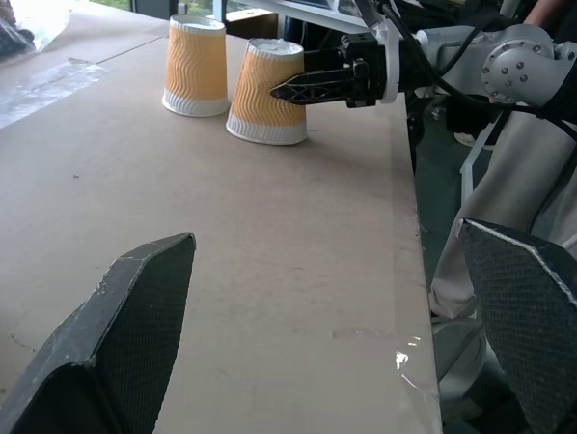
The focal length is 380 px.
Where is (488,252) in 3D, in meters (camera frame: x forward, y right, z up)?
(0.088, 0.047, -0.008)

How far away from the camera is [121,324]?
63 millimetres

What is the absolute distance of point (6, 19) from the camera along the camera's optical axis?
0.44 meters

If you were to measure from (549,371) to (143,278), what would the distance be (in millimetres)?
75

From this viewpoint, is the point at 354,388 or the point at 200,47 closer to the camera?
the point at 354,388

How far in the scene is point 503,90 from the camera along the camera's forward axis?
335 mm

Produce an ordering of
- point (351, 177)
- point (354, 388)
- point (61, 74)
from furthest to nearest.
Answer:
point (61, 74) → point (351, 177) → point (354, 388)

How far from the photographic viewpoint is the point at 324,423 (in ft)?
0.57

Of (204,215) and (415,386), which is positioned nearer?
(415,386)

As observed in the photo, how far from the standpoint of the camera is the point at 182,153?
0.34 metres

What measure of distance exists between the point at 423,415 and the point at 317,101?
10.69 inches

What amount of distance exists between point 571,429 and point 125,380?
0.07m

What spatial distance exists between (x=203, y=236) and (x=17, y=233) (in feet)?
0.37

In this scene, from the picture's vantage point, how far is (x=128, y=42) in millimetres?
568

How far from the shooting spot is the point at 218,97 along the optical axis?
412 millimetres

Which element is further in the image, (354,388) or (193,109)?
(193,109)

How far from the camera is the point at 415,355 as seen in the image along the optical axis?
0.21 metres

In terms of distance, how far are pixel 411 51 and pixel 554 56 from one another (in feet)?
0.39

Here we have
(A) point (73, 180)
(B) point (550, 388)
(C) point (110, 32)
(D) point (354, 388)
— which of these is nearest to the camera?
(B) point (550, 388)

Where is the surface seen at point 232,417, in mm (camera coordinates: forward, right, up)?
(168, -25, -89)

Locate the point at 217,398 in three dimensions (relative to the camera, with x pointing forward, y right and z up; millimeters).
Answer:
(174, -33, -84)

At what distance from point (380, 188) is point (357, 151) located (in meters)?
0.07

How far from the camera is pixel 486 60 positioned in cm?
33.3
